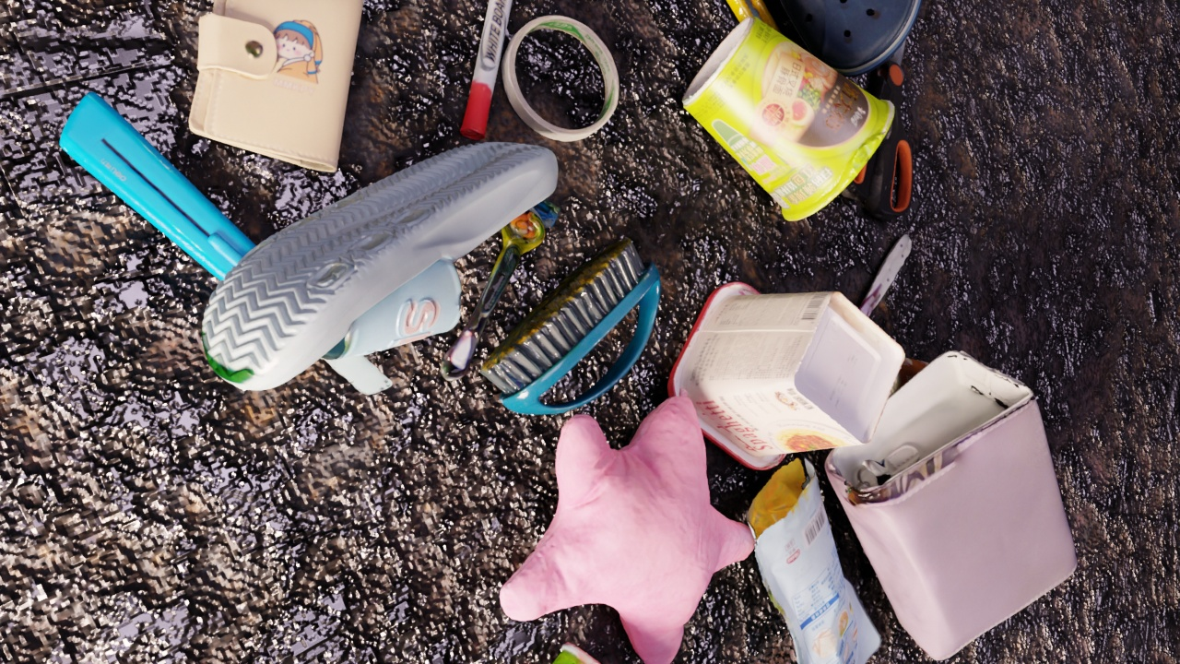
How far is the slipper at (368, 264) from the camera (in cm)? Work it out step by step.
Edges: (216, 372), (536, 145)
Actual span across the view ≈ 22.5 cm
Span in pixels = √((536 − 216)² + (372 − 145)²) = 392 px
Focal length ≈ 850 px
Distance = focal length × actual span / span in pixels = 850 × 22.5 / 392 = 48.8 cm
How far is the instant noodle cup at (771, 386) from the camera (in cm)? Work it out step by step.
Edges: (670, 375), (898, 375)
Actual span across the view ≈ 15.9 cm
Span in pixels = 898 − 670 = 228 px
Distance = focal length × actual span / span in pixels = 850 × 15.9 / 228 = 59.3 cm
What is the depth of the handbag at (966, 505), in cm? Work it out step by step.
Edges: (903, 384), (1017, 613)
Actual span across the view ≈ 19.3 cm
Span in pixels = √((1017 − 903)² + (613 − 384)²) = 256 px
Distance = focal length × actual span / span in pixels = 850 × 19.3 / 256 = 64.1 cm
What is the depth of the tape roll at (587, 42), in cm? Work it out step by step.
Edges: (561, 15), (561, 142)
Actual span across the view ≈ 8.8 cm
Span in pixels = 142 − 15 = 127 px
Distance = focal length × actual span / span in pixels = 850 × 8.8 / 127 = 58.9 cm
